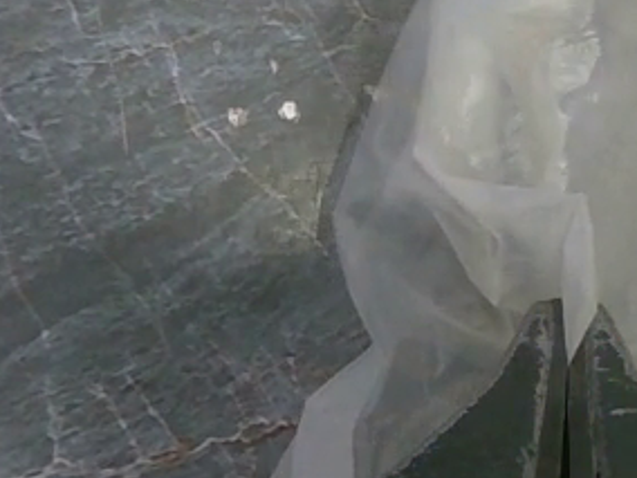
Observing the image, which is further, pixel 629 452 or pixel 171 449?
pixel 171 449

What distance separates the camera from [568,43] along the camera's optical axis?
0.469 feet

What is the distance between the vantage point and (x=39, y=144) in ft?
0.442

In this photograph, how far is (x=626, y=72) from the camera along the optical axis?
0.145 metres

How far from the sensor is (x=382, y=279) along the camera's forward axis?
148 millimetres

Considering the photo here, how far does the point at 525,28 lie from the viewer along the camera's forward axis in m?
0.142

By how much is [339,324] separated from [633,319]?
4.6 centimetres

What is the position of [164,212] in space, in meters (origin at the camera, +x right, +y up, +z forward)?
(-0.019, 0.004, 0.140)

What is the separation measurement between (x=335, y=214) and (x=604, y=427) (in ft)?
0.211

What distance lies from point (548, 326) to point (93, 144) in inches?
2.51

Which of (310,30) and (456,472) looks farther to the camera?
(310,30)

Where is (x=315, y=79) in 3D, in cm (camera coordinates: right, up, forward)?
(0.0, 2.3, 14.4)

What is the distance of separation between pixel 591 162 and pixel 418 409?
4.6 cm

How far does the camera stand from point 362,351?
150 millimetres

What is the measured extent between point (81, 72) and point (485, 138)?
0.054 meters

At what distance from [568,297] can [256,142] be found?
5.1 centimetres

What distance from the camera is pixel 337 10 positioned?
144mm

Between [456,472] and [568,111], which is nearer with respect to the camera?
[456,472]

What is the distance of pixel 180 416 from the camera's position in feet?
0.473

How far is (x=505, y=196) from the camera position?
0.468 ft

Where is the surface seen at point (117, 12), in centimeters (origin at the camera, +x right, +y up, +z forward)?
(-2.5, 2.9, 13.5)
